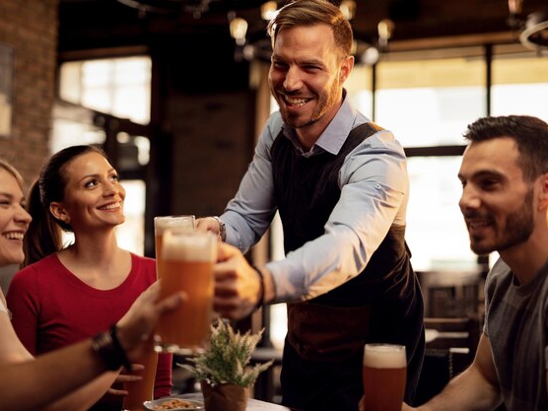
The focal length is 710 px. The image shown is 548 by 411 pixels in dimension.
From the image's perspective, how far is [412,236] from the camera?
7.00 metres

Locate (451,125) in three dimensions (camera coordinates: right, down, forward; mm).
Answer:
(1730, -777, 6950)

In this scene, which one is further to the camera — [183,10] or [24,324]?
[183,10]

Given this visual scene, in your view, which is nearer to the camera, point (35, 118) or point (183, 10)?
point (183, 10)

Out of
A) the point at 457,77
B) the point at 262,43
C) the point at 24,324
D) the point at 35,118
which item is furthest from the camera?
the point at 457,77

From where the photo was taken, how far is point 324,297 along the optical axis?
201 centimetres

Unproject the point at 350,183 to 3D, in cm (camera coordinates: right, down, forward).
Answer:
(19, -5, 178)

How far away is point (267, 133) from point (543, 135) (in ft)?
3.08

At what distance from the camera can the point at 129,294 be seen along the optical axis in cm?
242

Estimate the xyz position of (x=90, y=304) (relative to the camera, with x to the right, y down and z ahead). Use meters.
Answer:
(-0.61, 0.33, 2.36)

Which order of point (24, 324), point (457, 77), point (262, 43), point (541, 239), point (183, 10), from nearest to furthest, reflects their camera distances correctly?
point (541, 239), point (24, 324), point (183, 10), point (262, 43), point (457, 77)

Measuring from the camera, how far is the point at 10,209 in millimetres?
2093

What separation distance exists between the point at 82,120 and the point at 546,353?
584 cm

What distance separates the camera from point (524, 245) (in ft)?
5.32

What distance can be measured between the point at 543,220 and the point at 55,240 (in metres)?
1.76

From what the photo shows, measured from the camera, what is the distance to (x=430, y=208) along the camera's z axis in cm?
695

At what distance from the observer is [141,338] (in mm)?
1237

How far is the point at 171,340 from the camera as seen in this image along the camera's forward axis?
120 centimetres

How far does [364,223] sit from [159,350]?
58 centimetres

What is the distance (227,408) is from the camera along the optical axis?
5.49 feet

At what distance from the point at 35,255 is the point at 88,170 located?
0.39 m

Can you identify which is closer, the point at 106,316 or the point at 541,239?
the point at 541,239

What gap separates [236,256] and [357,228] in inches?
15.7
